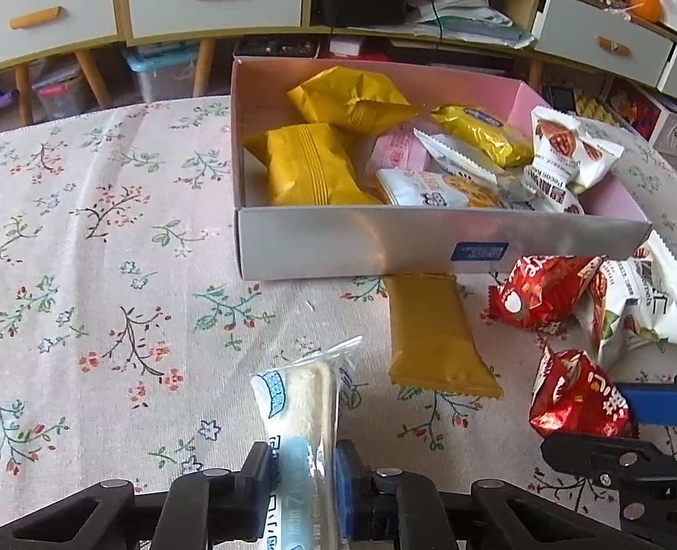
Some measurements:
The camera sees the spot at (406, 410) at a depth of 8 in.
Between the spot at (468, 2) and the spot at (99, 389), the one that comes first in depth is the spot at (99, 389).
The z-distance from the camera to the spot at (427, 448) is 7 in.
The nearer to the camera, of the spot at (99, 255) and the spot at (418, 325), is the spot at (418, 325).
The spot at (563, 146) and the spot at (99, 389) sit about 12 in from each other.
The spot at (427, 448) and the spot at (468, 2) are 44 in apart.
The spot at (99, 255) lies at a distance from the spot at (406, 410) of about 8 in.
